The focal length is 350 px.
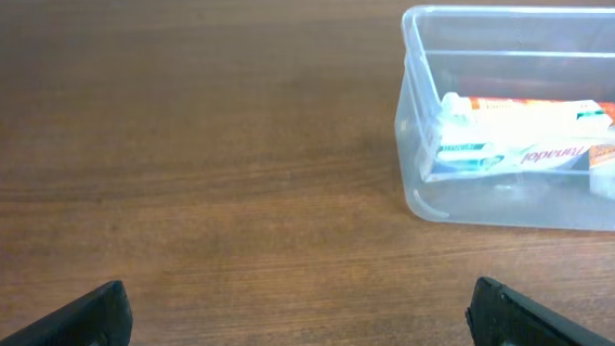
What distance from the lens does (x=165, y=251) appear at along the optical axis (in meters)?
0.239

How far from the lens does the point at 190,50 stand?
40.5 centimetres

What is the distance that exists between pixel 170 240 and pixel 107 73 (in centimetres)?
23.7

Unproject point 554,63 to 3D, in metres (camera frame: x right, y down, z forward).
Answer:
(0.187, -0.083, 0.265)

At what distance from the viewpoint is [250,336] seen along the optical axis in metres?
0.204

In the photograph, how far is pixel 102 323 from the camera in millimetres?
82

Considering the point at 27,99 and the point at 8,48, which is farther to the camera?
the point at 8,48

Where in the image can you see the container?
[421,119]

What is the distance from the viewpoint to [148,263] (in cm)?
23.4

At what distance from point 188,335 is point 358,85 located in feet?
0.888

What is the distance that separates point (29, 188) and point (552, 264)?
0.391 metres

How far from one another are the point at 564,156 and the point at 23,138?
0.452 meters

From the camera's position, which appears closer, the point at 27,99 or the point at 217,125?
the point at 217,125

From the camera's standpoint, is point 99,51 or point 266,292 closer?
point 266,292

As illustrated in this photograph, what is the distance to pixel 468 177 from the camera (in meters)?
0.265

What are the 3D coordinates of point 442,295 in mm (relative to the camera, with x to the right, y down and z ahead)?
(84, 77, 219)

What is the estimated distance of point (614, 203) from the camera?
0.263 meters

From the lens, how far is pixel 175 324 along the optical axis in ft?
0.682
